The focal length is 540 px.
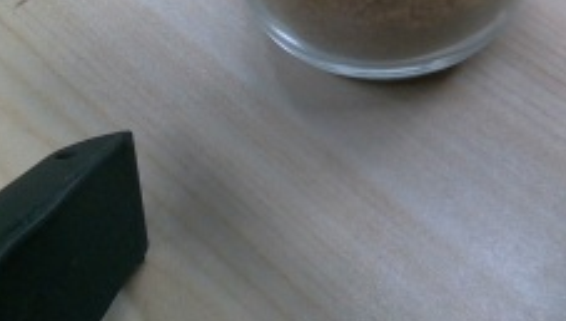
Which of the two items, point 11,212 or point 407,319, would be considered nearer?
point 11,212

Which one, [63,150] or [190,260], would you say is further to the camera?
[190,260]

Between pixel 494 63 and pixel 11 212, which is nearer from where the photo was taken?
pixel 11 212

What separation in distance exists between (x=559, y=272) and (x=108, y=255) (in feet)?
0.306

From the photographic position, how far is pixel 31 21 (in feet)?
0.534

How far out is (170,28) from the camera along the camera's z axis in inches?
6.12

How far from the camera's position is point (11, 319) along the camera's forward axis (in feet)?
0.220

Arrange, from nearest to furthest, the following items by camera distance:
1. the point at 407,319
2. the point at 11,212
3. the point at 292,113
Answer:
the point at 11,212, the point at 407,319, the point at 292,113

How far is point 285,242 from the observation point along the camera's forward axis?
0.128m

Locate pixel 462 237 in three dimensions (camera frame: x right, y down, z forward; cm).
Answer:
(4.2, 1.8, 12.2)

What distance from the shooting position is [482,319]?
0.115 m

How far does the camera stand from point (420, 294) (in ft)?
0.391

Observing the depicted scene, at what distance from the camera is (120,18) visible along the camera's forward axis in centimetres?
15.9

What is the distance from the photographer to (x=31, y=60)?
0.157 metres

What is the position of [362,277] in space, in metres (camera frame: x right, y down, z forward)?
(0.018, 0.026, 0.123)

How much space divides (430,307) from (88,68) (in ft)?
0.356

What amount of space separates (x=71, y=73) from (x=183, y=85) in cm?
3.2

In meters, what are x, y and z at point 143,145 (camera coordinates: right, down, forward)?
(-0.035, -0.004, 0.143)

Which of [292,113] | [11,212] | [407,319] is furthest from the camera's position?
[292,113]

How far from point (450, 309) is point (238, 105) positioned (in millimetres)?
72

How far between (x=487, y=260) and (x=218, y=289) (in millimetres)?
61

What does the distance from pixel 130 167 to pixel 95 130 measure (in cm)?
5.7

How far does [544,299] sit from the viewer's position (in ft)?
0.377
